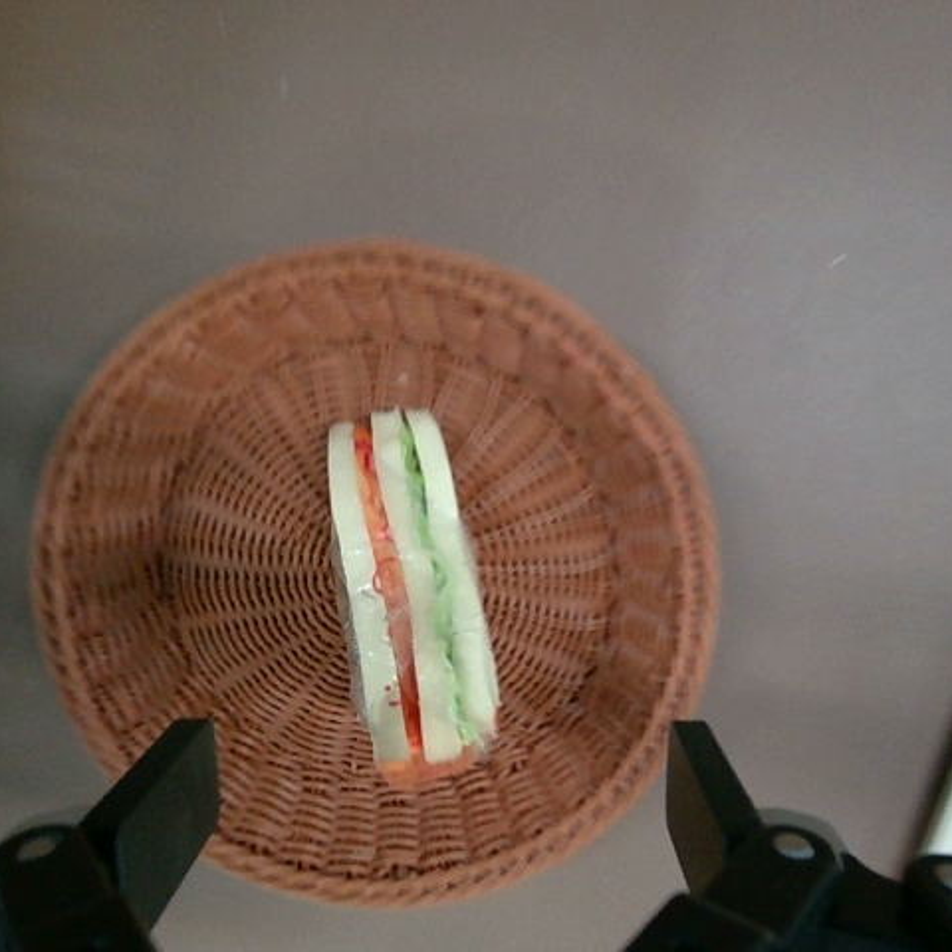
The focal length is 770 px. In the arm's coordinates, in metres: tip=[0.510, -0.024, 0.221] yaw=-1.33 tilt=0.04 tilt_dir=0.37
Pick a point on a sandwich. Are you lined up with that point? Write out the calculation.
Sandwich: at (411, 592)
Spot straight below the gripper: (473, 579)
Offset right in the picture ≈ -0.023 m
Offset up in the picture ≈ -0.003 m
Picture right, in the arm's axes = (cos(yaw), sin(yaw)) = (cos(-1.33), sin(-1.33)) = (0.238, -0.971)
Picture up, in the arm's axes = (-sin(yaw), cos(yaw)) = (0.971, 0.238)
Move = offset right × picture right + offset up × picture up = -0.023 × (0.238, -0.971) + (-0.003) × (0.971, 0.238) = (-0.008, 0.022) m
Goal = tip + move = (0.510, -0.024) + (-0.008, 0.022) = (0.502, -0.002) m
Length of the move = √((-0.008)² + 0.022²) = 0.023 m
Lined up (within 0.02 m)? 0.023 ≥ 0.02, so no
